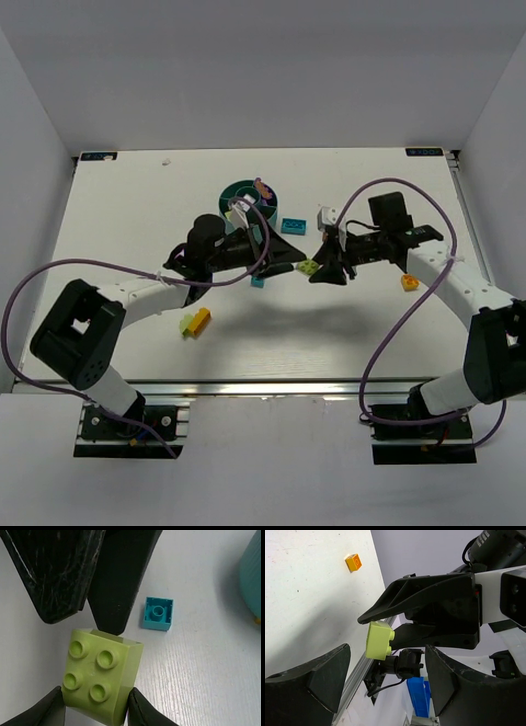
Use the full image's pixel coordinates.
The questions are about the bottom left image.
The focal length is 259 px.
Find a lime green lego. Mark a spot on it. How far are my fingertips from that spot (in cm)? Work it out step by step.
Where the fingertips would meet: at (96, 693), depth ~ 14.9 cm
Lime green lego: at (101, 675), depth ~ 12.1 cm
Forward = object depth - fingertip depth = 12.1 - 14.9 = -2.8 cm
Right of the fingertips ~ 0.3 cm
Down from the fingertips ~ -1.1 cm
Distance = sqrt(forward**2 + right**2 + down**2) = sqrt((-2.8)**2 + 0.3**2 + (-1.1)**2) = 3.0 cm
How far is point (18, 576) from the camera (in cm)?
34.5
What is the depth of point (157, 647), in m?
0.308
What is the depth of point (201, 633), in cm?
30.9
